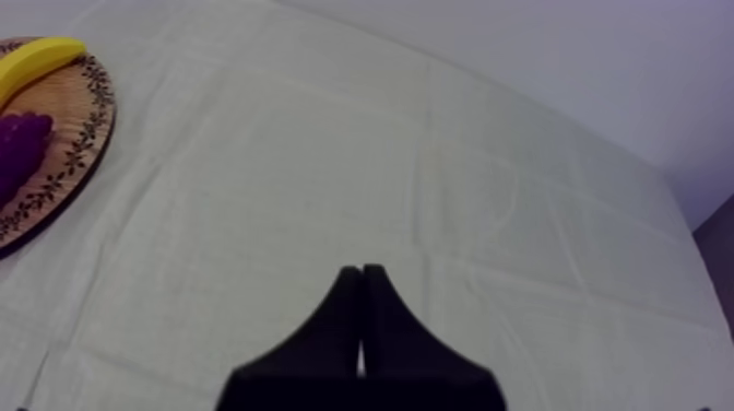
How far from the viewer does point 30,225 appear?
26.0cm

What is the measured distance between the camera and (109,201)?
30.2cm

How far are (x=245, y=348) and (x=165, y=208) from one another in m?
0.138

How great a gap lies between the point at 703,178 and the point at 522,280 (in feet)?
2.033

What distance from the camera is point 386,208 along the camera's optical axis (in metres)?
0.374

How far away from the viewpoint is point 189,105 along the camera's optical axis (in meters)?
0.399

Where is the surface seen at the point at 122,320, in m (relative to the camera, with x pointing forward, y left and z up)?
(0.243, 0.174, -0.077)

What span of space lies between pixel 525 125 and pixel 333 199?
1.088ft

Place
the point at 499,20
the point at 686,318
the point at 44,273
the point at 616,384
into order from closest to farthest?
the point at 44,273
the point at 616,384
the point at 686,318
the point at 499,20

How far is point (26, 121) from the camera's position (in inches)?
11.63

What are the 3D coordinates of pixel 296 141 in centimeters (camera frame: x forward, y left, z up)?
(40.2, 8.0, 6.3)

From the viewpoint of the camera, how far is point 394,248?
34.6 centimetres

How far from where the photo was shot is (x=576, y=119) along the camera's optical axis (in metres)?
0.630

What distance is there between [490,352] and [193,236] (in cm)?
24.2

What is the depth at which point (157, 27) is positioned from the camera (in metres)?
0.484

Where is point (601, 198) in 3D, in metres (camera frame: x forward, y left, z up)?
(0.508, -0.293, 0.012)

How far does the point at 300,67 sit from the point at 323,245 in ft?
0.858

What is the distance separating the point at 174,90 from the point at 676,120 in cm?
76.5

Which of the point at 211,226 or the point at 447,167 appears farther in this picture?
the point at 447,167

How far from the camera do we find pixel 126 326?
0.241 metres

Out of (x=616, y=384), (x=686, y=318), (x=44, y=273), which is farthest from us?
(x=686, y=318)

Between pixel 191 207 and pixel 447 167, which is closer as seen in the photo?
pixel 191 207

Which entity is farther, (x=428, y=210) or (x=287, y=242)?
(x=428, y=210)
